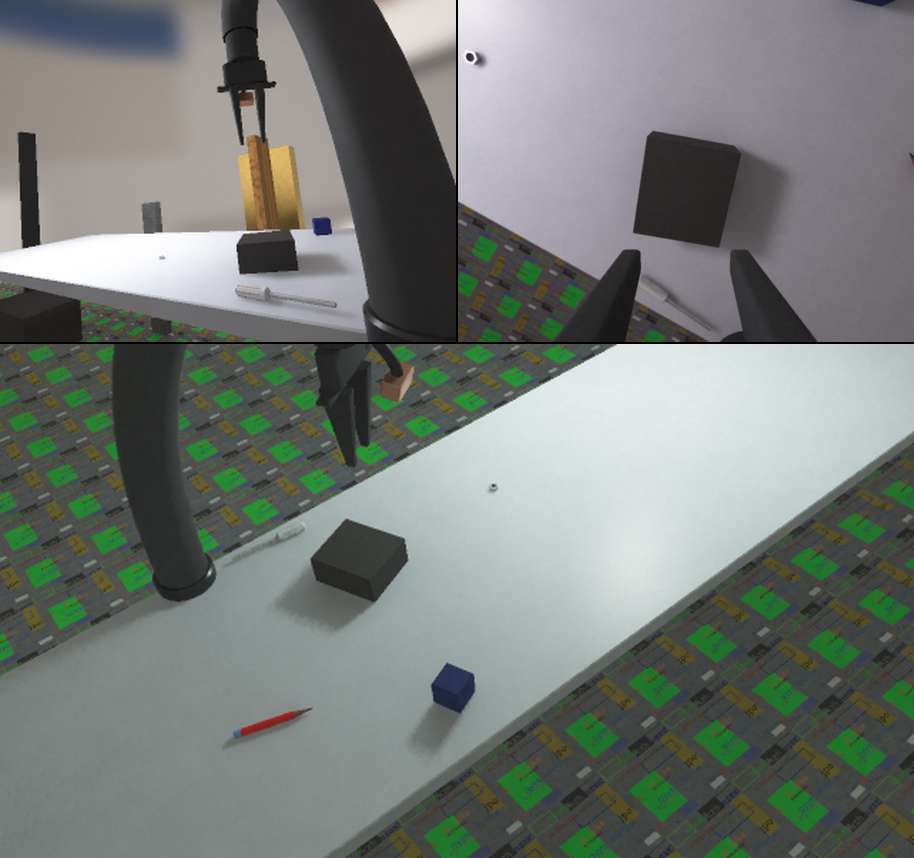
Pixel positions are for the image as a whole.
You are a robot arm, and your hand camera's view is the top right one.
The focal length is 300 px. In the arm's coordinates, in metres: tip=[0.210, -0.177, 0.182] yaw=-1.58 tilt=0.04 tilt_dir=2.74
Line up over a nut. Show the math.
Nut: at (468, 59)
Spot straight below the gripper: (688, 161)
Offset right in the picture ~ -0.230 m
Offset up in the picture ~ 0.096 m
Picture right, in the arm's axes = (cos(yaw), sin(yaw)) = (cos(-1.58), sin(-1.58)) = (-0.009, -1.000)
Picture up, in the arm's axes = (-sin(yaw), cos(yaw)) = (1.000, -0.009)
Move = offset right * picture right + offset up * picture up = -0.230 * (-0.009, -1.000) + 0.096 * (1.000, -0.009) = (0.098, 0.229) m
Target = tip + move = (0.210, -0.177) + (0.098, 0.229) = (0.308, 0.052) m
Distance to move = sqrt(0.098**2 + 0.229**2) = 0.249 m
Lined up before moving (within 0.02 m)? 0.249 >= 0.02, so no
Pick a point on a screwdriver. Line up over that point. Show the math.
Screwdriver: at (663, 297)
Spot straight below the gripper: (688, 161)
Offset right in the picture ~ -0.029 m
Offset up in the picture ~ -0.183 m
Picture right, in the arm's axes = (cos(yaw), sin(yaw)) = (cos(-1.58), sin(-1.58)) = (-0.009, -1.000)
Picture up, in the arm's axes = (-sin(yaw), cos(yaw)) = (1.000, -0.009)
Move = offset right * picture right + offset up * picture up = -0.029 * (-0.009, -1.000) + (-0.183) * (1.000, -0.009) = (-0.183, 0.031) m
Target = tip + move = (0.210, -0.177) + (-0.183, 0.031) = (0.027, -0.146) m
Distance to move = sqrt((-0.183)**2 + 0.031**2) = 0.186 m
Lined up before moving (within 0.02 m)? 0.186 >= 0.02, so no
